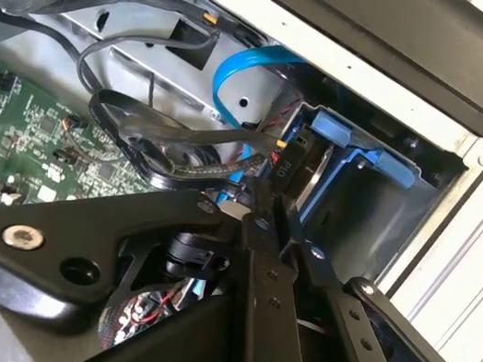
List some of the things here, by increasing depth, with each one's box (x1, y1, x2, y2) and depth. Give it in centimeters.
blue flat cable: [212, 45, 304, 203]; 14.4 cm
black cable: [119, 115, 278, 157]; 15.6 cm
black cable: [88, 89, 242, 196]; 16.1 cm
black cable: [131, 140, 265, 179]; 16.3 cm
black cable: [77, 29, 219, 94]; 20.6 cm
black cable: [65, 128, 125, 164]; 30.3 cm

